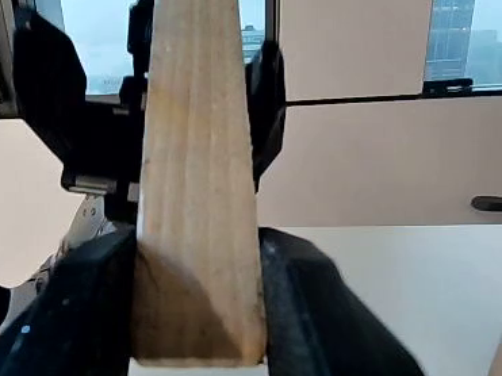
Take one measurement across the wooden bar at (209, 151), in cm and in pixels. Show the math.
True span ≈ 2.9 cm
Edges: (142, 151), (251, 151)
Apparent span = 251 − 142 = 109 px
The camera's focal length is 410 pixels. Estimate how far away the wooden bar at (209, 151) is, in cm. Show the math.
Depth = focal length × true span / apparent span = 410 × 2.9 / 109 = 10.9 cm
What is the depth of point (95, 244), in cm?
8.6
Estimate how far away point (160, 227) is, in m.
0.09
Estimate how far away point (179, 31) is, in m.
0.14
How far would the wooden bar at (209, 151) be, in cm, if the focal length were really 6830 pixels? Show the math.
Depth = focal length × true span / apparent span = 6830 × 2.9 / 109 = 181.7 cm
